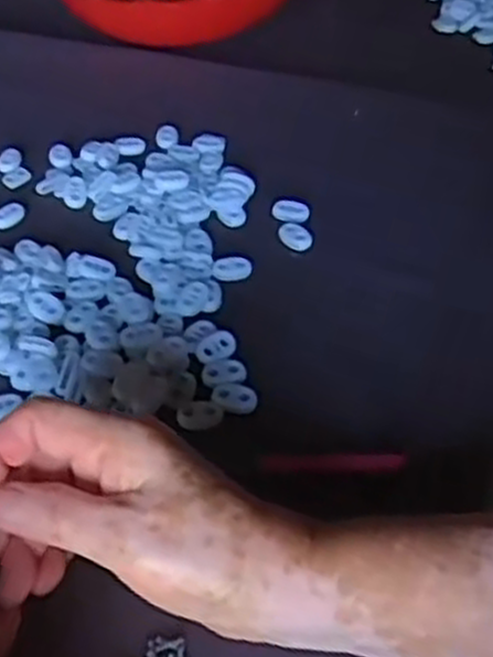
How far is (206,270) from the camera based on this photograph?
0.500 m

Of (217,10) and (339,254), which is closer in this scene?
(339,254)

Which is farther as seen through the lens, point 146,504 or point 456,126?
point 456,126

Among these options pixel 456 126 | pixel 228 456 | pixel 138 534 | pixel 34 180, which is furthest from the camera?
pixel 456 126

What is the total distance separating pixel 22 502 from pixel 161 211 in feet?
0.820

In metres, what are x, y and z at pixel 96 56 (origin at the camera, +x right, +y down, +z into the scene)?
(-0.122, -0.222, 0.692)

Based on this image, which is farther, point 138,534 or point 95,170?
point 95,170

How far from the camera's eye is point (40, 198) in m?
0.558

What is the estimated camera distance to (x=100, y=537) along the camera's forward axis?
1.011 ft

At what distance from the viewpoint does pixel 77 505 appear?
0.319 metres

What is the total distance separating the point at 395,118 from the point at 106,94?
21.7 centimetres

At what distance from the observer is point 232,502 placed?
317 millimetres

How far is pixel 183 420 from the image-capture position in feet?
1.397

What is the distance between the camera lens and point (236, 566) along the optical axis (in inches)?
12.16

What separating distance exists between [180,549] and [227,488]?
0.093 ft

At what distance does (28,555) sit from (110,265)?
205 mm

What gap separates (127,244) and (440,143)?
0.247m

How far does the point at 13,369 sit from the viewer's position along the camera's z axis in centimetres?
44.6

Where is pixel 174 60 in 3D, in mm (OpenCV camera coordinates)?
(-57, -215, 683)

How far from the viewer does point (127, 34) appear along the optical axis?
68.7cm

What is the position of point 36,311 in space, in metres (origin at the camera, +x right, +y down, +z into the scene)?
(-0.115, -0.009, 0.476)

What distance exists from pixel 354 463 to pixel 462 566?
8.9cm

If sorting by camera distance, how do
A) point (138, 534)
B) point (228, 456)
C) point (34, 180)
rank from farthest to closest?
point (34, 180) > point (228, 456) > point (138, 534)
